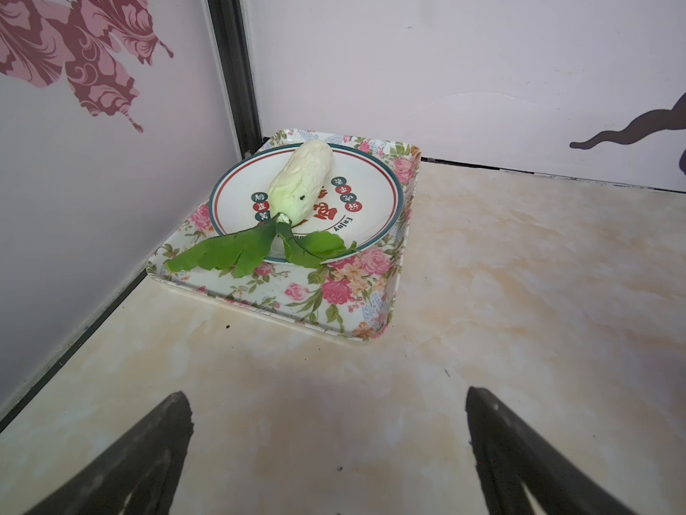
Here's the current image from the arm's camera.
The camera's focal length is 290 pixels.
The spot at pixel (664,380) appears at a camera distance of 0.203 m.
The real-world distance between the spot at pixel (113,282) and the spot at pixel (35,454) is approximately 0.171 m.
In this photo, of the spot at pixel (35,454) and the spot at pixel (615,302), the one closer to the camera is the spot at pixel (35,454).
From the viewpoint of this photo, the spot at pixel (200,188) is 0.398 m away.
The spot at pixel (79,391) appears at a camera distance of 0.178 m.
Relative to the camera, the spot at pixel (113,282) is deeper than the spot at pixel (18,100) by 0.093 m.
The spot at pixel (79,391) and the spot at pixel (615,302) are 0.394 m apart.
